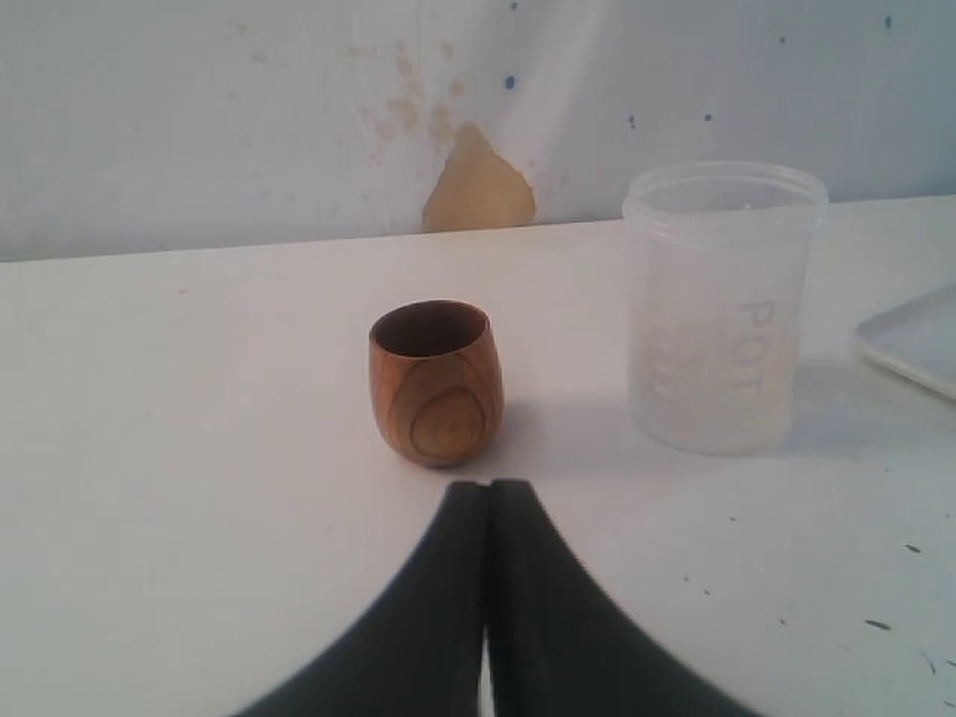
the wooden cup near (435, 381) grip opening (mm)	69
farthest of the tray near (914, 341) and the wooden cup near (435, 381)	tray
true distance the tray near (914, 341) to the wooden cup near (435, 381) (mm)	317
